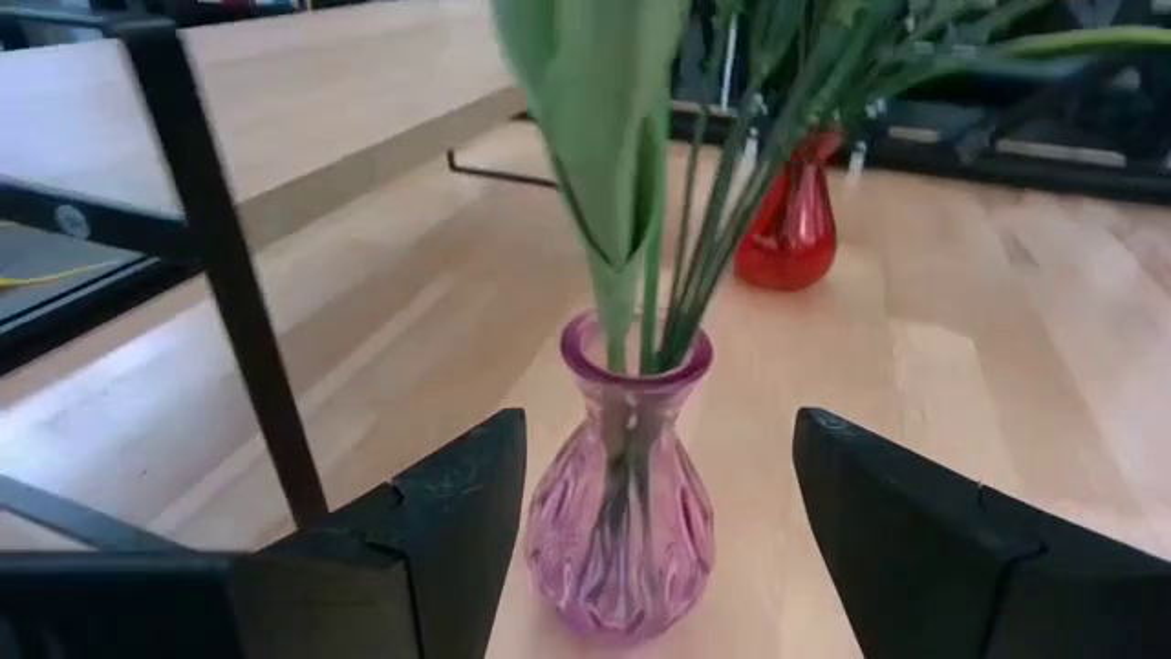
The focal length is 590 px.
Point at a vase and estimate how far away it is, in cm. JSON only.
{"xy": [623, 493], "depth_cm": 16.3}
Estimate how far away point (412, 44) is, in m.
0.283
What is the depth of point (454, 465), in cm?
8.1
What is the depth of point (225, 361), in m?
0.317
